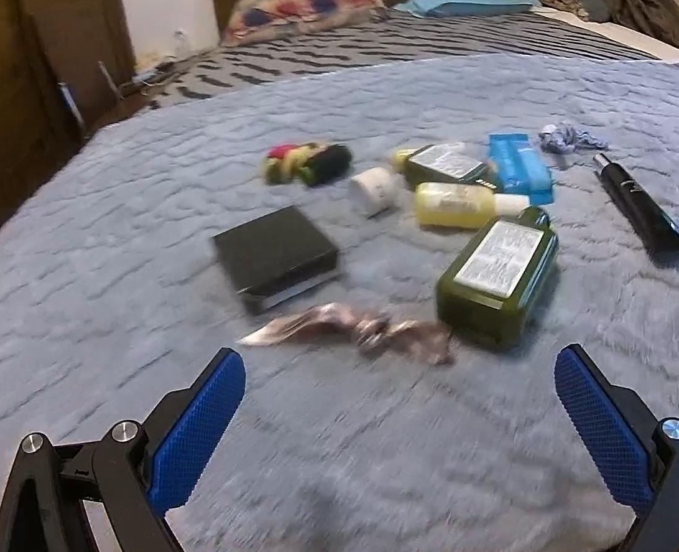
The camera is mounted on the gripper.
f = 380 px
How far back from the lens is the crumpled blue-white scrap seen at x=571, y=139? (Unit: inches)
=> about 12.0 in
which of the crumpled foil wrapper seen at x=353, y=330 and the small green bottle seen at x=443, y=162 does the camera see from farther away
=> the small green bottle
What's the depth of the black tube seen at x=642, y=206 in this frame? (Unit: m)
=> about 0.210 m
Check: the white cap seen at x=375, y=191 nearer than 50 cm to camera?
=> yes
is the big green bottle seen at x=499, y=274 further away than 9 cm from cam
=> yes
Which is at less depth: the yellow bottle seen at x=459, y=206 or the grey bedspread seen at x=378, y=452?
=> the grey bedspread
